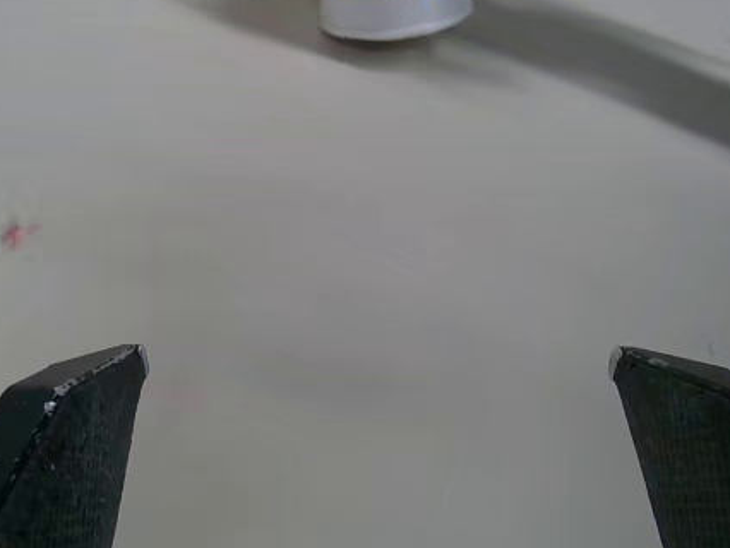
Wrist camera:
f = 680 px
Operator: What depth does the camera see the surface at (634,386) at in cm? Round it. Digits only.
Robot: 10
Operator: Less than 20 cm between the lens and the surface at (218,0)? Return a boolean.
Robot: False
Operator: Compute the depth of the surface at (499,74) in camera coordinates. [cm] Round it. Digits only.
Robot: 35
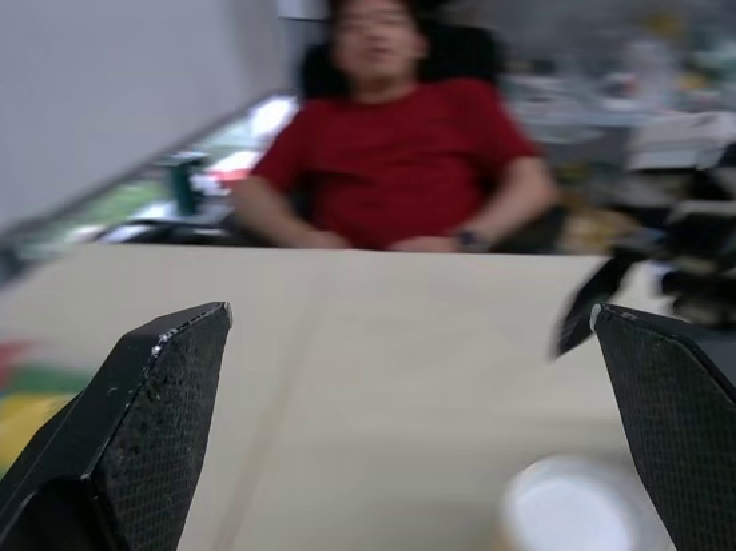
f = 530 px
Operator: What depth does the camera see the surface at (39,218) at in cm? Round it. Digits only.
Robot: 86
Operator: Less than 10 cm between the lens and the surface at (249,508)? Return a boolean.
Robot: False
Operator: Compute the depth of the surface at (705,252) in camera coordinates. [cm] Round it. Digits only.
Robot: 27
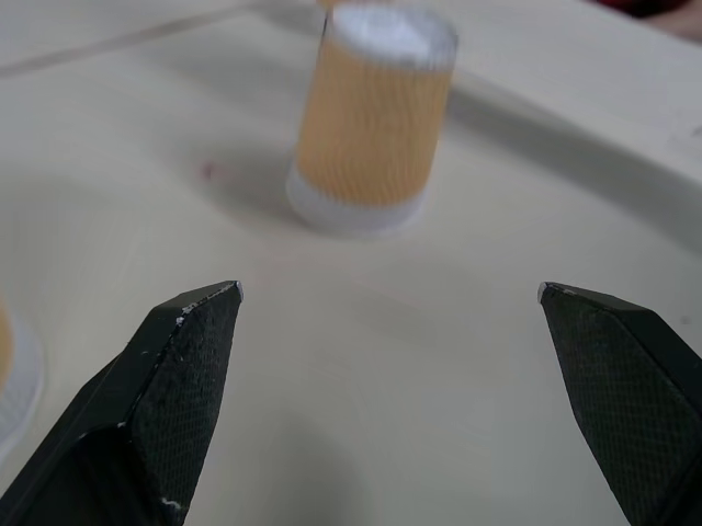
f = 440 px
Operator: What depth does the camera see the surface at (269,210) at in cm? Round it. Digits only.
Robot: 22
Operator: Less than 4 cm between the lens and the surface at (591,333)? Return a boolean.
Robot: False
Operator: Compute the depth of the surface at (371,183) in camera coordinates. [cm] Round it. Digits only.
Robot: 19
